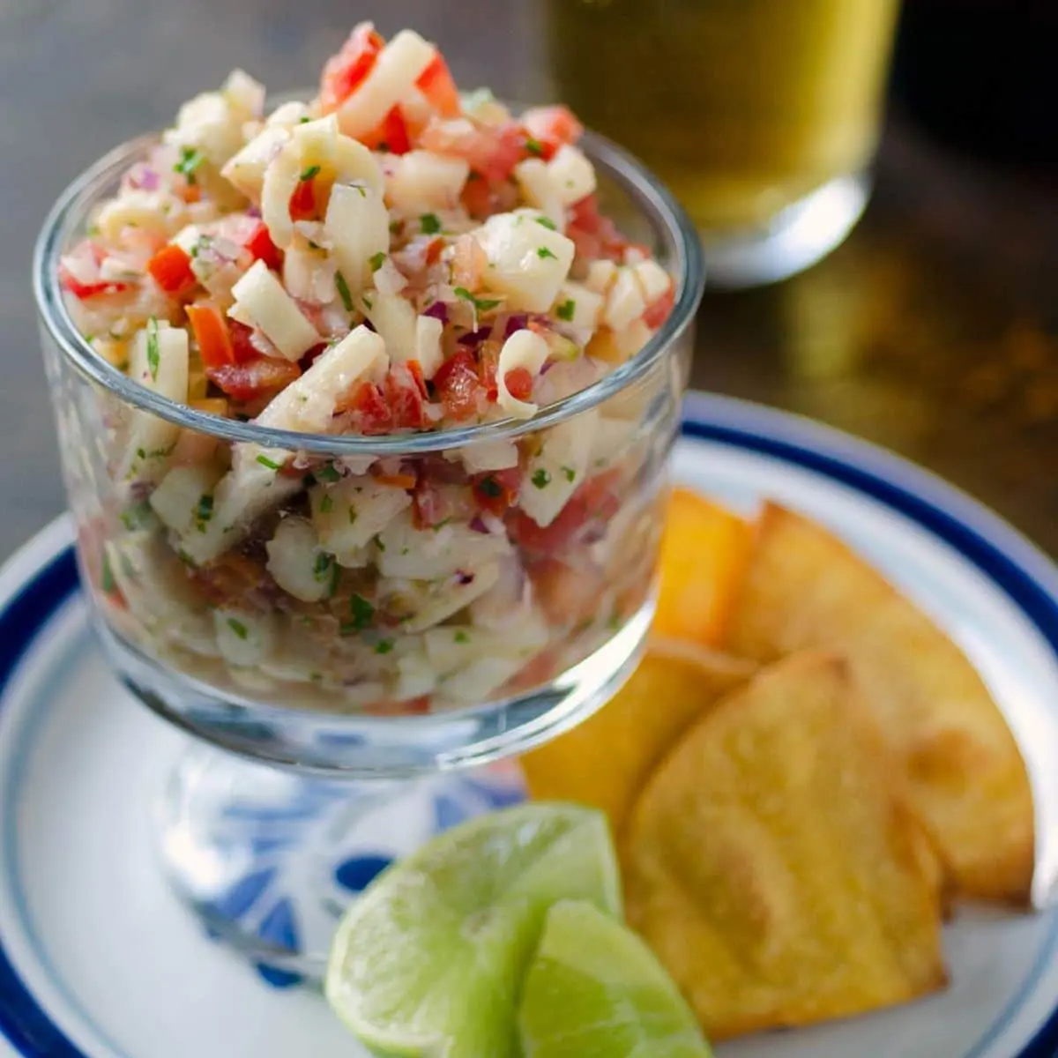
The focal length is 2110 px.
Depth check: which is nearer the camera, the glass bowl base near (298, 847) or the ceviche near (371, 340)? The ceviche.
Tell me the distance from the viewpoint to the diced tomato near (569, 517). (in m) Roughly 0.266m.
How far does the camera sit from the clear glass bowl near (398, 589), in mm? Roughly 259mm.
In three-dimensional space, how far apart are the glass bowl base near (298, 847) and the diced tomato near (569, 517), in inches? Roughly 3.7in.
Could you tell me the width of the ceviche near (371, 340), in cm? Roughly 8.5cm.
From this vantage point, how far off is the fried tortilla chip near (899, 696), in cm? Roughly 33.5cm.
